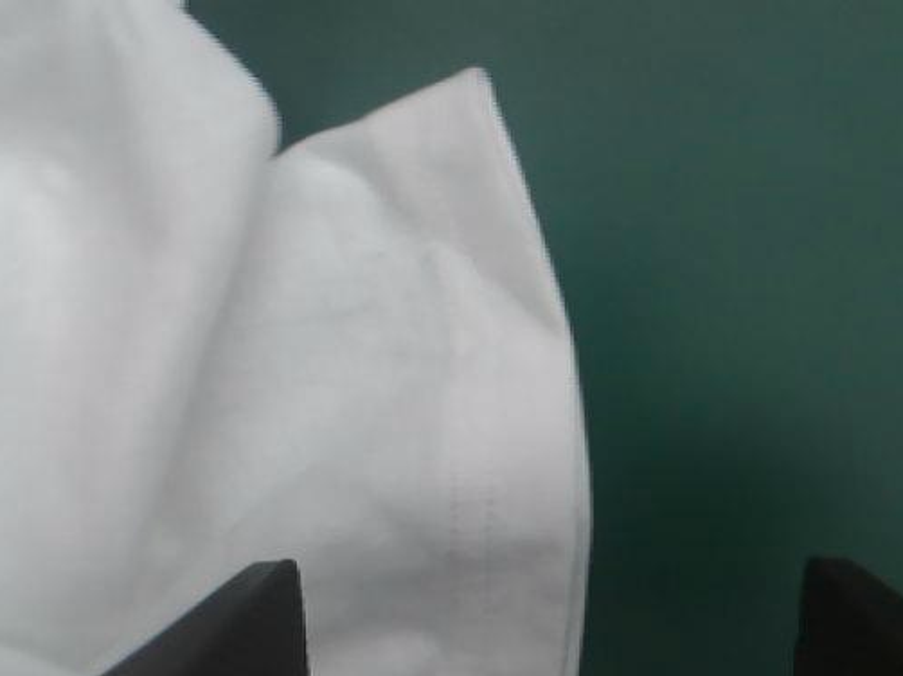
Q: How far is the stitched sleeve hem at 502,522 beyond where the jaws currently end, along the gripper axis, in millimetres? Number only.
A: 41
